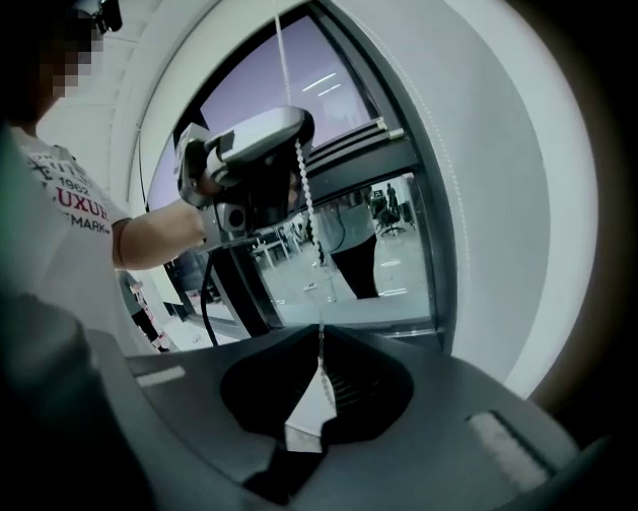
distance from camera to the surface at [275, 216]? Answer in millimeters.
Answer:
Around 174 millimeters
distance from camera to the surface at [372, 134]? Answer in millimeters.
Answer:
Around 290 millimeters
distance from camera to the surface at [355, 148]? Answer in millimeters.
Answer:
Around 315 millimeters
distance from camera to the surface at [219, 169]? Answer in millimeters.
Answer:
Around 121 millimeters
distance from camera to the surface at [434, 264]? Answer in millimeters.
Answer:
Around 410 millimeters
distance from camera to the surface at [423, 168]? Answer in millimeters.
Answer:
Around 272 millimeters
